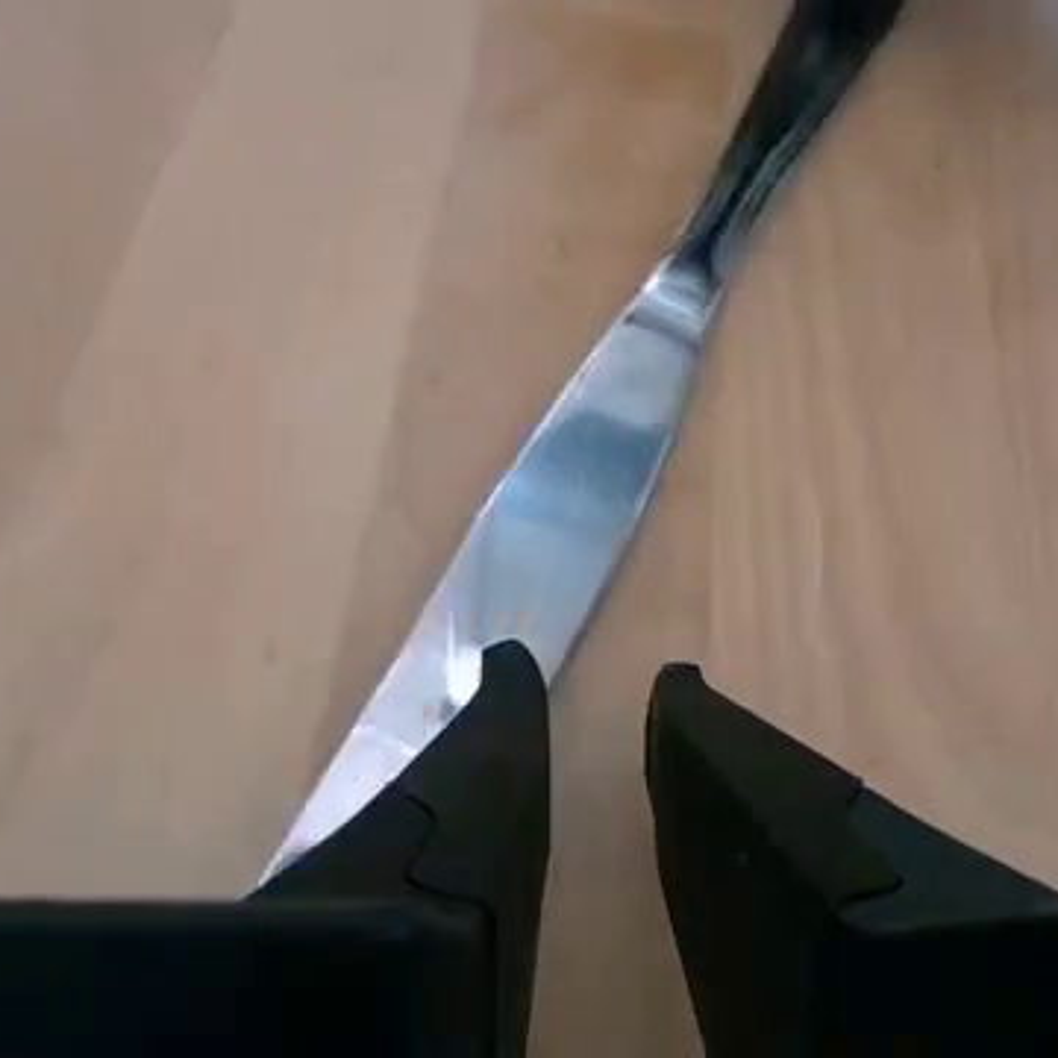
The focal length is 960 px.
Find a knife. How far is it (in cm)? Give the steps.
Location: (559, 515)
Endpoints: (545, 421), (654, 486)
Apparent span = sqrt((654 - 545)**2 + (486 - 421)**2) = 127 px
Physical span ~ 1.8 cm
Distance = focal length * physical span / apparent span = 960 * 1.8 / 127 = 13.6 cm
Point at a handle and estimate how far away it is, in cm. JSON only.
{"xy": [806, 72], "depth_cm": 17.5}
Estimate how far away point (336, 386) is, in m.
0.138
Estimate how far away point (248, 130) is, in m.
0.161
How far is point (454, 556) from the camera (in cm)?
12.7
